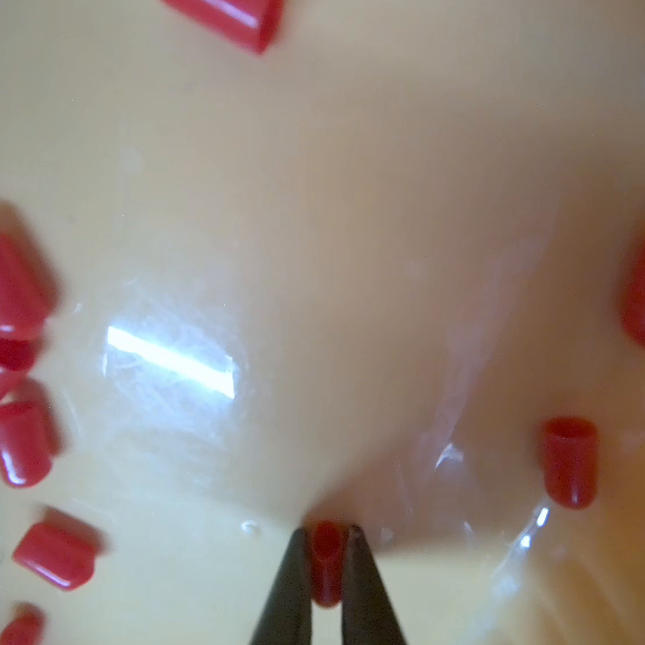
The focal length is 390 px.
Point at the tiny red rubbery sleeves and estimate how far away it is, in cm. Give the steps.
Position in the image: (18, 443)
Edges: (12, 402), (36, 483)
Size in the image = sqrt((36 - 12)**2 + (483 - 402)**2) = 84 px
True size ~ 1.8 cm
Depth = focal length * true size / size in the image = 390 * 1.8 / 84 = 8.4 cm
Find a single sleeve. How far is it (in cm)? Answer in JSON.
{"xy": [326, 585], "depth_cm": 8.8}
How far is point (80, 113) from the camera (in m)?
0.062
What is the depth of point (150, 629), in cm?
10.8
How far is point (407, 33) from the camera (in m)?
0.057
